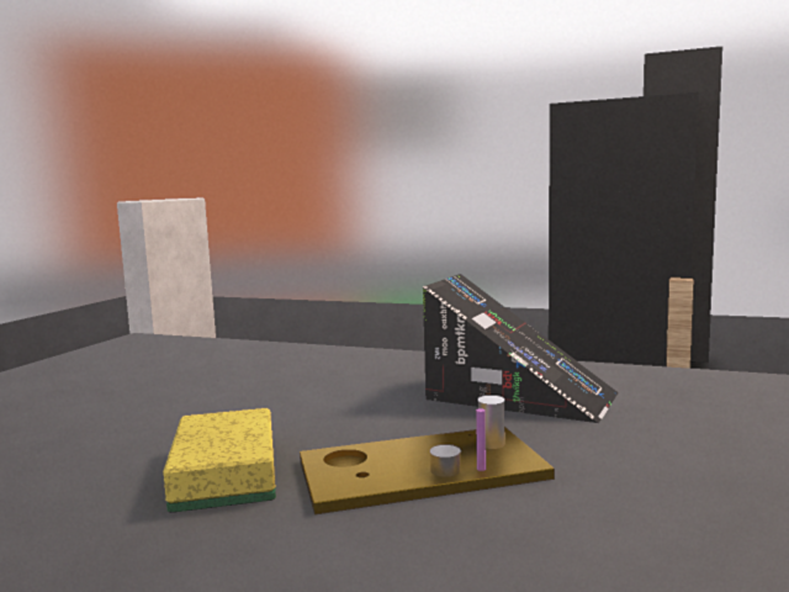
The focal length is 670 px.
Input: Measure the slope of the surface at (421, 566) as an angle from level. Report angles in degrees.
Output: About 0 deg
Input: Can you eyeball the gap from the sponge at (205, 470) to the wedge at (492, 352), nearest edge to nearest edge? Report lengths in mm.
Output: About 156 millimeters
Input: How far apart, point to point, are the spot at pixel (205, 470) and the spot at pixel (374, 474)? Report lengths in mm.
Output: About 108 millimeters
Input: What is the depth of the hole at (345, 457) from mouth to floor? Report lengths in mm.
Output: About 5 millimeters
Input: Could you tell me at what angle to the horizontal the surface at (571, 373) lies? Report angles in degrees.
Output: About 34 deg
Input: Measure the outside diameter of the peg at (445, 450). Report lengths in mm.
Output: About 20 millimeters
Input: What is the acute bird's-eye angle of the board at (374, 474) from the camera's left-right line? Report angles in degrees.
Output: About 14 deg
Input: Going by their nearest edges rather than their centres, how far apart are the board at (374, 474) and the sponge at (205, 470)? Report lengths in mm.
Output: About 19 millimeters
